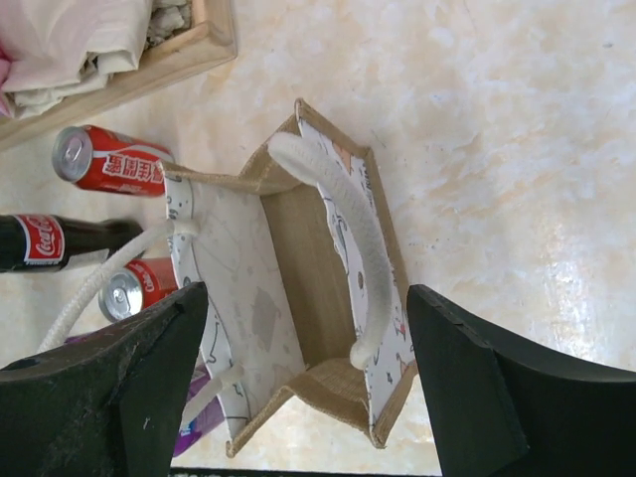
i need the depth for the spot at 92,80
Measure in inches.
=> Approx. 16.3 inches.
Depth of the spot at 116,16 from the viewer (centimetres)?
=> Approx. 39.7 centimetres.
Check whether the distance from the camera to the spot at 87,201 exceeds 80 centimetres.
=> No.
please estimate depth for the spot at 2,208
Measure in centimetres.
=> Approx. 58.4 centimetres.
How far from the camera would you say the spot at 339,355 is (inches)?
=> Approx. 15.6 inches.
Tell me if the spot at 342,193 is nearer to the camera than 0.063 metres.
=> No.
